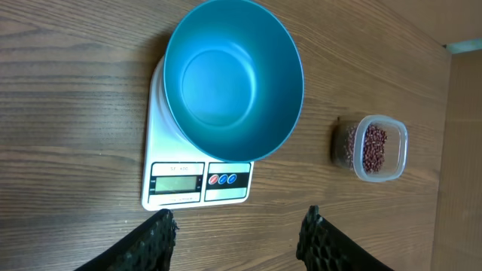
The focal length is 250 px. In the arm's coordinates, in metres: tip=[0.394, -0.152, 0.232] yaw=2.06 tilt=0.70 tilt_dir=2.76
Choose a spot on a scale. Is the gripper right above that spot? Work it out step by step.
Scale: at (190, 180)
Going straight down, the gripper lands at: (134, 158)
Error right in the image ≈ 0.062 m
Error up in the image ≈ -0.030 m
Image right, in the arm's axes = (cos(yaw), sin(yaw)) = (cos(2.06), sin(2.06)) = (-0.470, 0.883)
Image up, in the arm's axes = (-sin(yaw), cos(yaw)) = (-0.883, -0.470)
Move = error right * image right + error up * image up = 0.062 * (-0.470, 0.883) + (-0.030) * (-0.883, -0.470) = (-0.003, 0.069) m
Goal = tip + move = (0.394, -0.152) + (-0.003, 0.069) = (0.391, -0.083) m
Distance to move = sqrt((-0.003)^2 + 0.069^2) = 0.069 m
Lined up (within 0.02 m)? 0.069 >= 0.02, so no
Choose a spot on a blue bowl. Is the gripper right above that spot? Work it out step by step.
Blue bowl: at (235, 83)
Going straight down, the gripper lands at: (134, 158)
Error right in the image ≈ 0.112 m
Error up in the image ≈ 0.096 m
Image right, in the arm's axes = (cos(yaw), sin(yaw)) = (cos(2.06), sin(2.06)) = (-0.470, 0.883)
Image up, in the arm's axes = (-sin(yaw), cos(yaw)) = (-0.883, -0.470)
Move = error right * image right + error up * image up = 0.112 * (-0.470, 0.883) + 0.096 * (-0.883, -0.470) = (-0.137, 0.054) m
Goal = tip + move = (0.394, -0.152) + (-0.137, 0.054) = (0.257, -0.098) m
Distance to move = sqrt((-0.137)^2 + 0.054^2) = 0.147 m
Lined up (within 0.02 m)? 0.147 >= 0.02, so no
